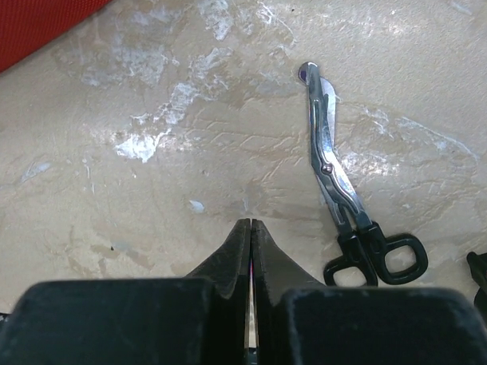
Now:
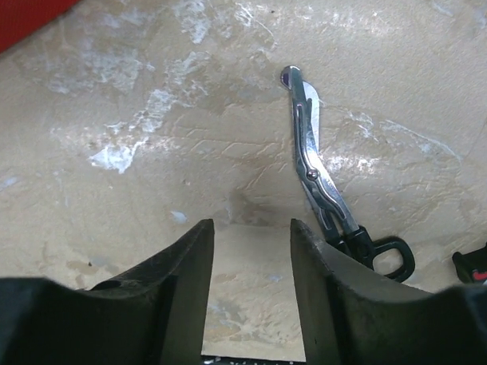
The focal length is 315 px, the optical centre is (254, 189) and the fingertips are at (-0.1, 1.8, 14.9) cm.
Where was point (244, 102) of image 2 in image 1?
[263, 96]
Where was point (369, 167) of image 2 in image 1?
[383, 163]
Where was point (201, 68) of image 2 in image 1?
[223, 63]
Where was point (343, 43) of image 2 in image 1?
[361, 41]
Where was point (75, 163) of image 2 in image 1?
[102, 151]
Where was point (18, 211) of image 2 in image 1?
[49, 195]
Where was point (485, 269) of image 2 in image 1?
out of view
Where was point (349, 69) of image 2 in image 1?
[366, 66]
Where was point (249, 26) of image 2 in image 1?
[270, 24]
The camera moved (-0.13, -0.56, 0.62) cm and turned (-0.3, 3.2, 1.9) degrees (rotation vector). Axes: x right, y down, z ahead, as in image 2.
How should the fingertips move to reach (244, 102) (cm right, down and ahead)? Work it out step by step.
Match in image 1: (263, 96)
Lens distortion: small
Corrected for the turn = (263, 96) rotated by (0.3, -3.2, -1.9) degrees = (242, 94)
Shift in y = 94 - 102 = -8 px, too small to triangulate
Estimated depth ~ 15.8 cm
Right of the camera = (x - centre x) * depth / focal length = (244 - 254) * 15.8 / 315 = -0.5 cm
Down from the camera = (y - centre y) * depth / focal length = (102 - 189) * 15.8 / 315 = -4.4 cm
From the fingertips = (right, down, depth) - fingertips = (-0.5, -4.4, 15.8) - (-0.1, 1.8, 14.9) = (-0.4, -6.2, 0.9) cm
Between the fingers? no
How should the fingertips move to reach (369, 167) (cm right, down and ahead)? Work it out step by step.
Match in image 1: (383, 163)
Lens distortion: small
Corrected for the turn = (383, 163) rotated by (0.3, -3.2, -1.9) degrees = (362, 158)
Shift in y = 158 - 167 = -9 px, too small to triangulate
Estimated depth ~ 17.0 cm
Right of the camera = (x - centre x) * depth / focal length = (369 - 254) * 17.0 / 315 = 6.2 cm
Down from the camera = (y - centre y) * depth / focal length = (167 - 189) * 17.0 / 315 = -1.2 cm
From the fingertips = (right, down, depth) - fingertips = (6.2, -1.2, 17.0) - (-0.1, 1.8, 14.9) = (6.3, -3.0, 2.1) cm
Between the fingers? no
